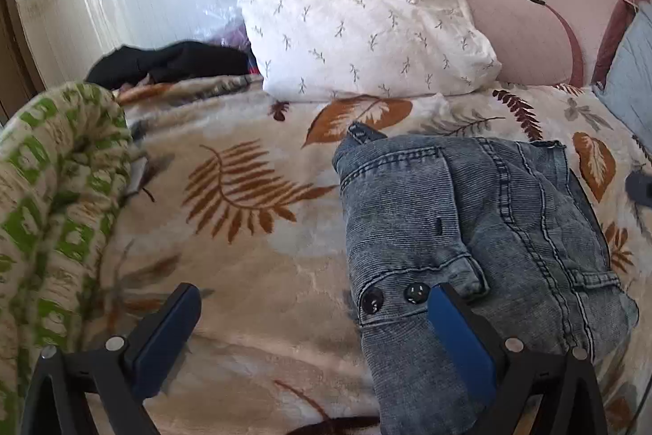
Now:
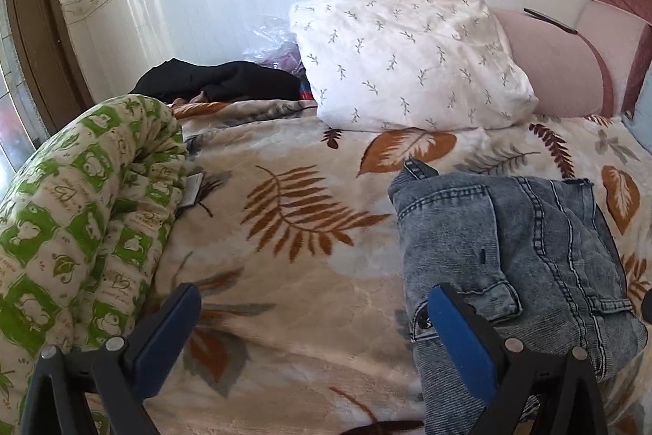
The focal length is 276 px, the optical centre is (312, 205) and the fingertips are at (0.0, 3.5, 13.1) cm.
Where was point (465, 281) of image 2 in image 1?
[418, 255]
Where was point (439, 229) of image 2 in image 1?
[384, 196]
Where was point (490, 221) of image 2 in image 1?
[445, 185]
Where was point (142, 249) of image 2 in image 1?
[83, 241]
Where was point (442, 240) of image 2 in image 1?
[389, 210]
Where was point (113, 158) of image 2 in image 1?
[48, 149]
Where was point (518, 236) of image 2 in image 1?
[480, 202]
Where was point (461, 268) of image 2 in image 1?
[413, 240]
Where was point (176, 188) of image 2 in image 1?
[118, 175]
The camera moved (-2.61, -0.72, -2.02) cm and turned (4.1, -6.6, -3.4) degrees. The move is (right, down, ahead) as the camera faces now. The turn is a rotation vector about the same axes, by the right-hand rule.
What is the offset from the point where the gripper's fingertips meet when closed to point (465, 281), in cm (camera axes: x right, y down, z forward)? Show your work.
Match in image 1: (418, 255)
Lens distortion: too large to triangulate
Estimated depth: about 15.7 cm
Right of the camera: about 10.1 cm
Down from the camera: about 5.0 cm
Offset = (right, down, depth) - fingertips = (10.1, 5.0, 15.7) - (0.0, 3.5, 13.1) = (10.1, 1.5, 2.6) cm
Between the fingers? no
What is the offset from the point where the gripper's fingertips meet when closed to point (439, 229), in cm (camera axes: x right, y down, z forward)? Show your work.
Match in image 1: (384, 196)
Lens distortion: too large to triangulate
Estimated depth: about 18.2 cm
Right of the camera: about 9.0 cm
Down from the camera: about 1.7 cm
Offset = (right, down, depth) - fingertips = (9.0, 1.7, 18.2) - (0.0, 3.5, 13.1) = (9.0, -1.8, 5.1) cm
Between the fingers? no
